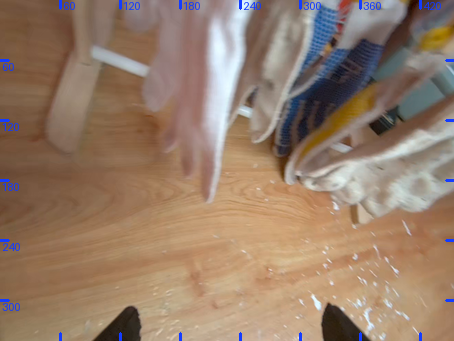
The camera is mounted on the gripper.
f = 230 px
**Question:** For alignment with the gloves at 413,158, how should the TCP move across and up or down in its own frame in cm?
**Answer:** right 18.0 and up 0.7

